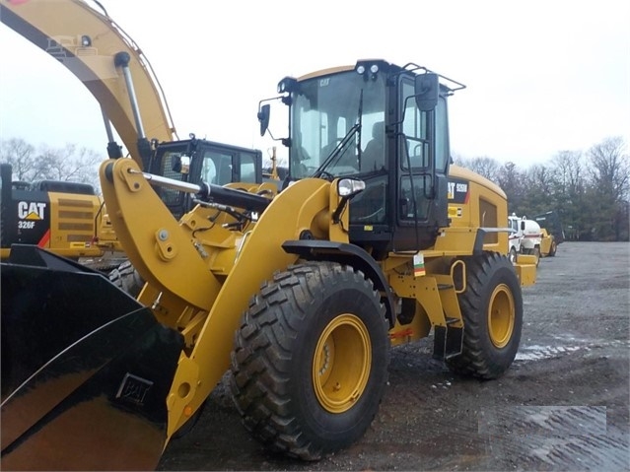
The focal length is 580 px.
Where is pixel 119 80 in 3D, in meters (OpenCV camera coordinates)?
(-2.67, -2.13, 7.91)

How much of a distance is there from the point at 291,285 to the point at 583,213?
49.6m

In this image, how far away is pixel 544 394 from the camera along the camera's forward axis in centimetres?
512

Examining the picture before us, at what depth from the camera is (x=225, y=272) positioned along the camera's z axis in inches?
153

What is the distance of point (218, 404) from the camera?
462 centimetres

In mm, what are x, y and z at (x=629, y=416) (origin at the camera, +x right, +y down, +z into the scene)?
(2497, 1432, 4594)

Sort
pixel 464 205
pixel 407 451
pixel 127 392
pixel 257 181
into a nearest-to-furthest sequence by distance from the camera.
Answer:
1. pixel 127 392
2. pixel 407 451
3. pixel 464 205
4. pixel 257 181

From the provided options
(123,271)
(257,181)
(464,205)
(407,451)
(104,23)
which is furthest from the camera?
(257,181)

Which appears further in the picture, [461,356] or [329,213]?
[461,356]

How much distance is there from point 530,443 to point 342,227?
78.5 inches

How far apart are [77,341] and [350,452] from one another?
1884mm

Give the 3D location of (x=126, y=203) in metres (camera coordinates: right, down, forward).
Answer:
(-1.07, -0.18, 3.28)

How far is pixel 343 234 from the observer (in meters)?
4.29

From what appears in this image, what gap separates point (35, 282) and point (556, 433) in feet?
11.8

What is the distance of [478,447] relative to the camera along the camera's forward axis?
3.89 m

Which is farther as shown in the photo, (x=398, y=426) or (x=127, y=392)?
(x=398, y=426)

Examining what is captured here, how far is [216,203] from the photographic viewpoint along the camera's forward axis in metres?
4.20

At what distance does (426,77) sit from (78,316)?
301cm

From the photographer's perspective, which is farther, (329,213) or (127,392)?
(329,213)

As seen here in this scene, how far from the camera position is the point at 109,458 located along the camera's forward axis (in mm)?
2781

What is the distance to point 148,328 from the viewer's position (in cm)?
294

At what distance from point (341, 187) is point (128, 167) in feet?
4.94

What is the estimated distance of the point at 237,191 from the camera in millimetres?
4137
